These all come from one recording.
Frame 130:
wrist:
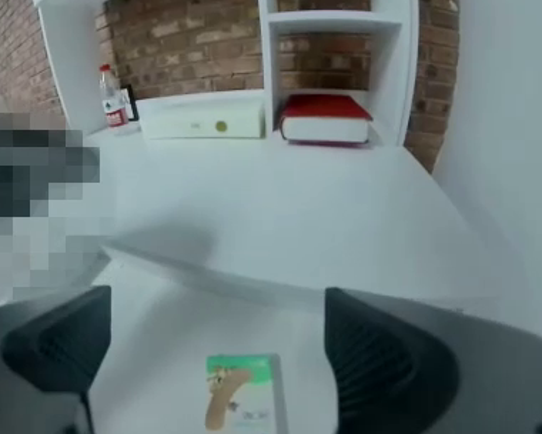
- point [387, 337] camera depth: 6.0 cm
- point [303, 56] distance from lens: 59.2 cm
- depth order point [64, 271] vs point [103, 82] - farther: point [103, 82]
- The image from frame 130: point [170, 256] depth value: 20.5 cm
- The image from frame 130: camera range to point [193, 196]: 29.2 cm
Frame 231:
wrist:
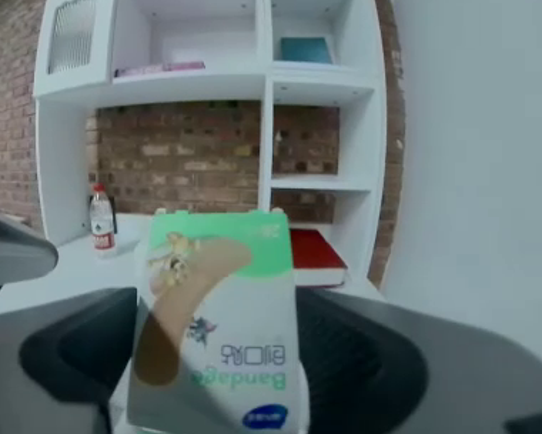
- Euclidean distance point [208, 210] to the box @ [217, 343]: 78.2 cm
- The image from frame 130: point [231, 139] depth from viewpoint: 47.0 cm
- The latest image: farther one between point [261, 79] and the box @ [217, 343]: point [261, 79]
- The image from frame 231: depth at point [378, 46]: 44.9 cm
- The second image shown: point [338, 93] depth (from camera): 53.4 cm
